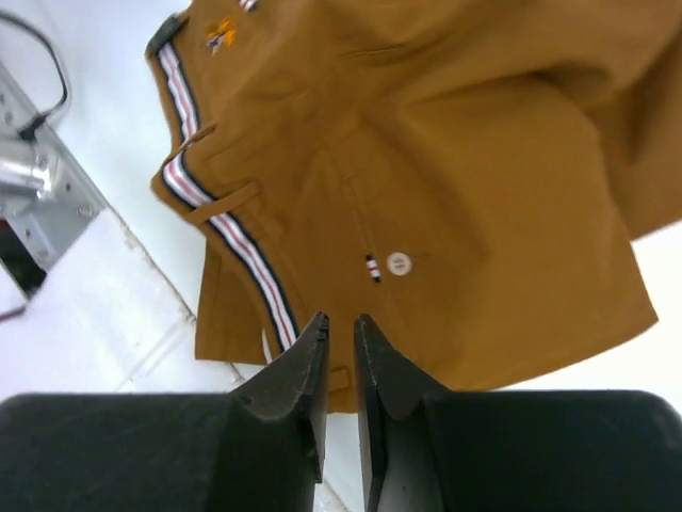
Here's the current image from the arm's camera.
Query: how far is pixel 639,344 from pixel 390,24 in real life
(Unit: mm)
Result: 237 mm
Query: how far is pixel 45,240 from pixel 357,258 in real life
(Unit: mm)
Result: 295 mm
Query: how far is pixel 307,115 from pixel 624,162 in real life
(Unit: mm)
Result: 196 mm
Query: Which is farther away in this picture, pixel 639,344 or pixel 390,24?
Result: Pixel 639,344
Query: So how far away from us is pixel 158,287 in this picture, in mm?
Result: 349 mm
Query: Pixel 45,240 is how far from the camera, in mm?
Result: 374 mm
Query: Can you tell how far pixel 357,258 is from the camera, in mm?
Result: 279 mm
